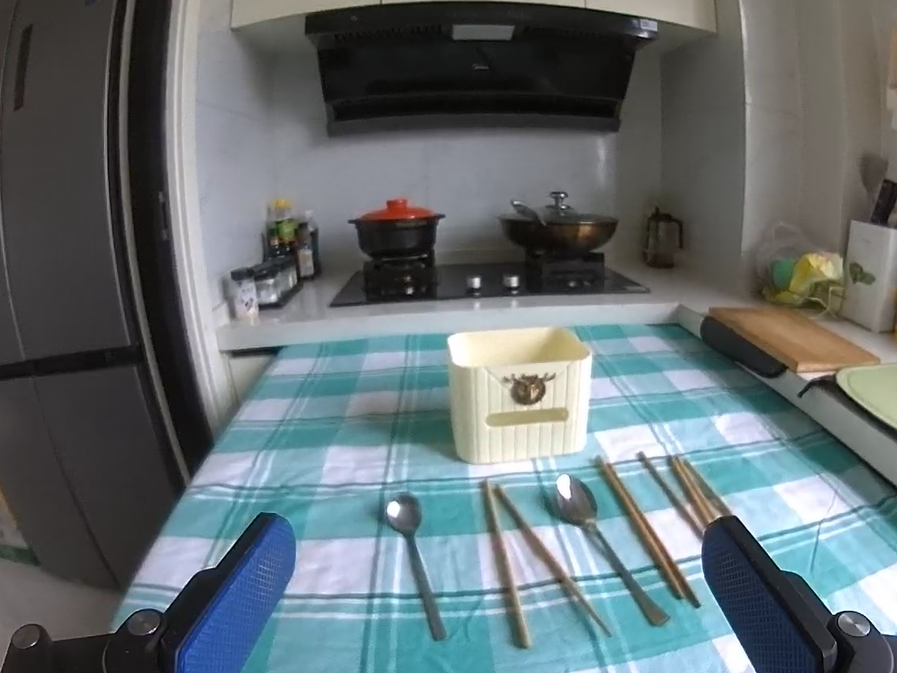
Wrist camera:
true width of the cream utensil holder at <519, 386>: 16 centimetres
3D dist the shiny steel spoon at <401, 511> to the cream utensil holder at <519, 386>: 19 centimetres
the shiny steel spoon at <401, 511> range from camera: 47 centimetres
